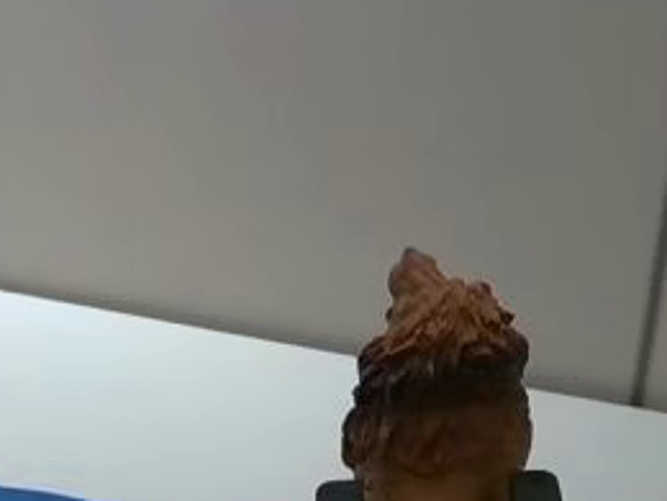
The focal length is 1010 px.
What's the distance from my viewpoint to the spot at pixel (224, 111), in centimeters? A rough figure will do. ~55 cm
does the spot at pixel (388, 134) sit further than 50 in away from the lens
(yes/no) no
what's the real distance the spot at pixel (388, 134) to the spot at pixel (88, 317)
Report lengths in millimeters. ~220 mm
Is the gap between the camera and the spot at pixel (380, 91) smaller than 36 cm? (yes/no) no
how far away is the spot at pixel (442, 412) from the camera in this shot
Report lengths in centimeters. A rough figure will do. ~16 cm
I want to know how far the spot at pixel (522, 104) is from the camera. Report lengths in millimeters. ~490 mm
